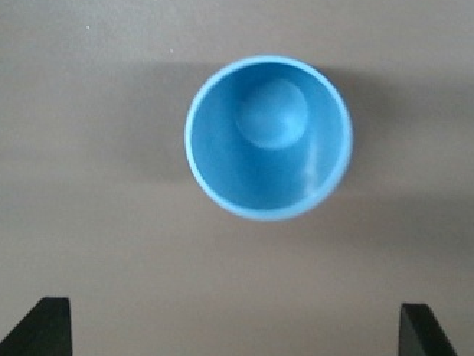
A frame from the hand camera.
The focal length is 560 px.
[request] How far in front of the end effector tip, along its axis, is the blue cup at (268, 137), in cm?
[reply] 21.1 cm.
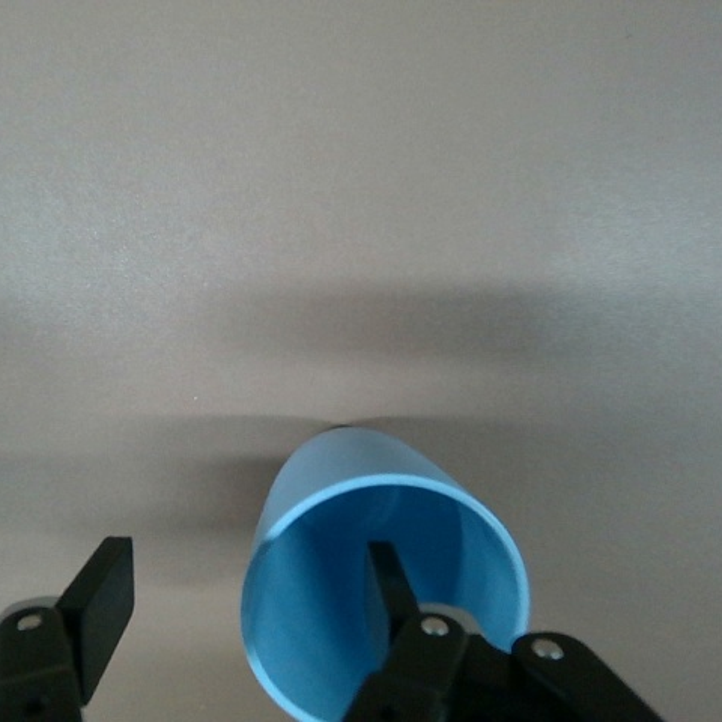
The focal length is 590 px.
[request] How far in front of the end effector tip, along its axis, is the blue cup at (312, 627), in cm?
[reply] 3.0 cm.
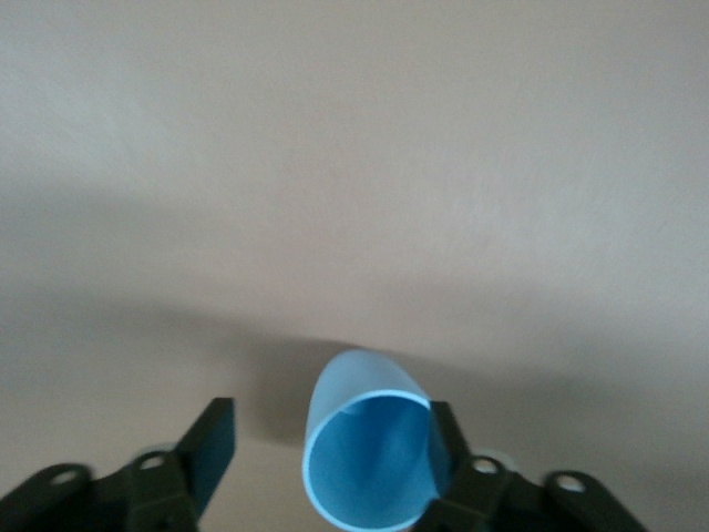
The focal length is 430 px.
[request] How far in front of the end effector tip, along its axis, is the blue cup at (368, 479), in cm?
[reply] 8.5 cm.
